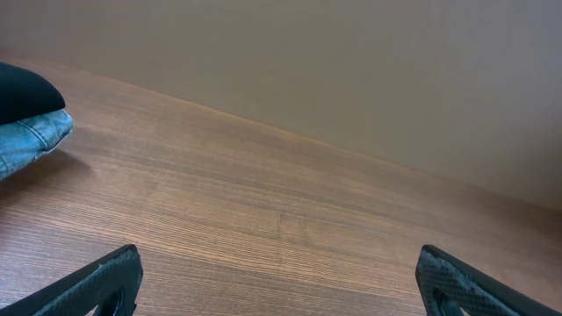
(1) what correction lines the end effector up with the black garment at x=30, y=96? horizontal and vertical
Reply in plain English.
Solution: Needs 0.239 metres to the left and 0.007 metres up to point at the black garment.
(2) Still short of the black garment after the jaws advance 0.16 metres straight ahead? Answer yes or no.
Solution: Yes.
